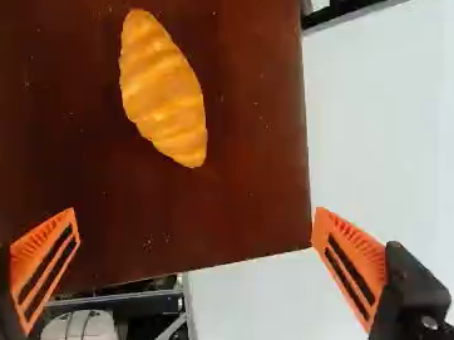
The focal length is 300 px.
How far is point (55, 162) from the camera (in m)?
0.284
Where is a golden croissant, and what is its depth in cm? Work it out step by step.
Location: (162, 94)
Endpoints: (150, 13), (170, 157)
Apparent size = √((170 - 150)² + (157 - 13)²) = 145 px
Physical size ≈ 12.3 cm
Depth = focal length · physical size / apparent size = 300 · 12.3 / 145 = 25.4 cm
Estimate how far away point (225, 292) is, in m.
1.180
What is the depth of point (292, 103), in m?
0.300
